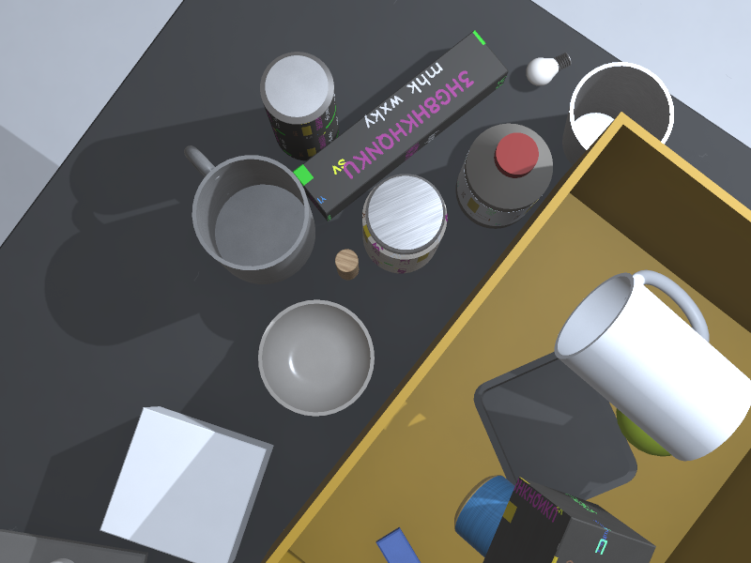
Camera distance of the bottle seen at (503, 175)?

0.791 metres

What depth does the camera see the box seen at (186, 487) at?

0.824 metres

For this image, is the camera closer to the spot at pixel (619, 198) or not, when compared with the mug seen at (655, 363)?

nope

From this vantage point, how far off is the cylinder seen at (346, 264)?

0.848 metres

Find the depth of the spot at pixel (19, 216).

1.611 metres

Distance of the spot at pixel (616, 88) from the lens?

0.868 metres

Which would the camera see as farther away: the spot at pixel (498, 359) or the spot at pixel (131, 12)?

the spot at pixel (131, 12)

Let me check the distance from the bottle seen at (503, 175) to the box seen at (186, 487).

0.328 metres

